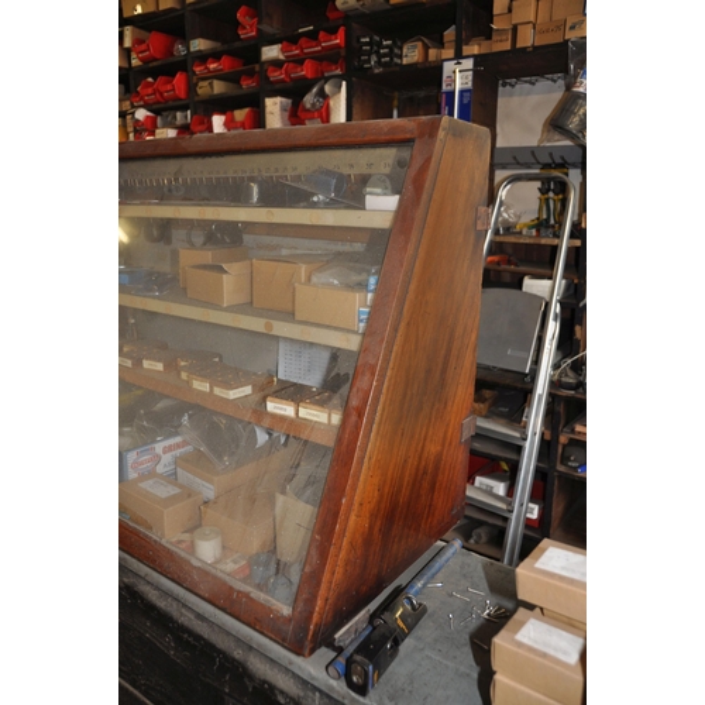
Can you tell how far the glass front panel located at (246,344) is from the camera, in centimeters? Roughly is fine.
166
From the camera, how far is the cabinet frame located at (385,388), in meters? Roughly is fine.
1.26
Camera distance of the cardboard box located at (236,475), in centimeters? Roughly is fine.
164
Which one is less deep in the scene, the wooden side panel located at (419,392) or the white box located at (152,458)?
wooden side panel
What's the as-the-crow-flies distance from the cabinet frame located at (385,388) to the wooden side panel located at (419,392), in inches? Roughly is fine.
4
